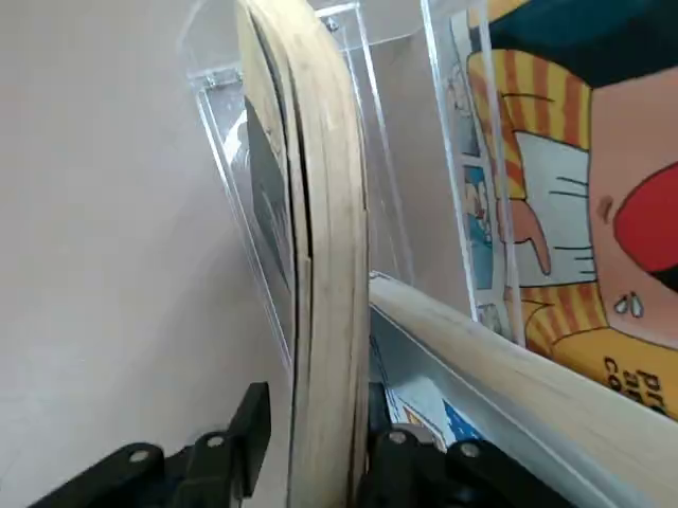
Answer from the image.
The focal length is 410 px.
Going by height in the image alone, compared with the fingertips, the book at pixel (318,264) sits higher.
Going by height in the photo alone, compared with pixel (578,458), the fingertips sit higher.
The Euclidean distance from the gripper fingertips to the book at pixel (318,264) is 7.8 centimeters.
